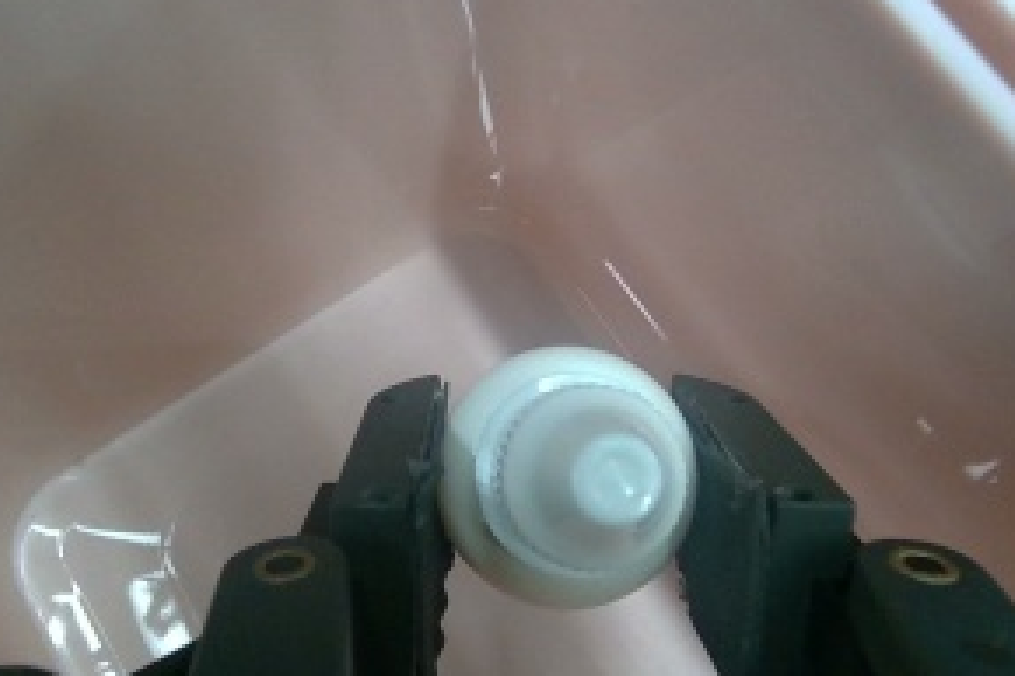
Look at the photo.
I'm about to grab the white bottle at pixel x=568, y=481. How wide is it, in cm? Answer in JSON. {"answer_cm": 2.8}
